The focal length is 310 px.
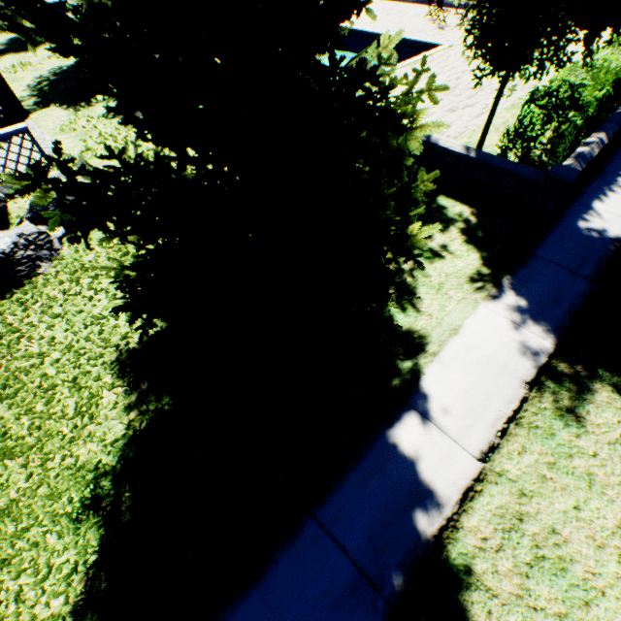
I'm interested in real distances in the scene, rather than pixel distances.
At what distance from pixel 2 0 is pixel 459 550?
46.0 m

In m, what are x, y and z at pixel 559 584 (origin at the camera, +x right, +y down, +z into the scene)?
(2.41, 2.66, 3.01)

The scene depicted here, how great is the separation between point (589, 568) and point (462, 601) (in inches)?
52.7

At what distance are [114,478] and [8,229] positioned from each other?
650 centimetres

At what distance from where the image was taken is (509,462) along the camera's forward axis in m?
3.67

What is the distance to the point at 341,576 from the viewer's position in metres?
3.11

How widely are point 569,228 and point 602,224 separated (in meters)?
0.70

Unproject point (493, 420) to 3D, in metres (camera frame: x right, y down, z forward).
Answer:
(2.34, 1.41, 3.98)

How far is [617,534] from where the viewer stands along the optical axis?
323 centimetres

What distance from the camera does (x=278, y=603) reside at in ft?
9.87

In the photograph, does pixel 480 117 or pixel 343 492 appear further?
pixel 480 117

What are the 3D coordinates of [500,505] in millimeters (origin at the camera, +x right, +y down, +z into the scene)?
(2091, 2144, 3422)

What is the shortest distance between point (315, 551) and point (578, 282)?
229 inches

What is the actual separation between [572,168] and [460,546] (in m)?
6.75

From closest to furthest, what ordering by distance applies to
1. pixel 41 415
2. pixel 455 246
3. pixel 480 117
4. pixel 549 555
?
pixel 549 555 → pixel 41 415 → pixel 455 246 → pixel 480 117

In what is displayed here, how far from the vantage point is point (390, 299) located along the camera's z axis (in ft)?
17.3

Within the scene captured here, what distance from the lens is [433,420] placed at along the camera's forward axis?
4004mm

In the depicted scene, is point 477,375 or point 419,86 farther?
point 419,86

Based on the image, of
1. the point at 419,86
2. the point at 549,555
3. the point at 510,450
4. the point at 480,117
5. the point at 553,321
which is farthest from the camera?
the point at 419,86

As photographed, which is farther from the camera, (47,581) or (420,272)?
(420,272)

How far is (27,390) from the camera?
178 inches

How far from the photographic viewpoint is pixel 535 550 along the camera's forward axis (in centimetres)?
317

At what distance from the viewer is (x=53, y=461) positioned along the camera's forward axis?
3947 millimetres
